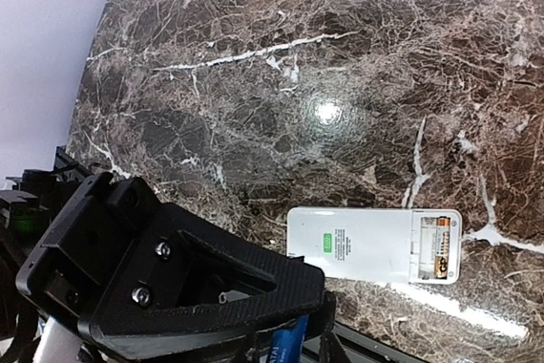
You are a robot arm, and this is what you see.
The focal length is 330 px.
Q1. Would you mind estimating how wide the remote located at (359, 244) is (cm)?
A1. It's about 5 cm across.

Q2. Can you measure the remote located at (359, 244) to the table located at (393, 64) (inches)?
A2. About 6 in.

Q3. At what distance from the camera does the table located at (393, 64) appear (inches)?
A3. Close to 10 in.

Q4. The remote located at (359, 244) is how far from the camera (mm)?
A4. It's roughly 236 mm from the lens.

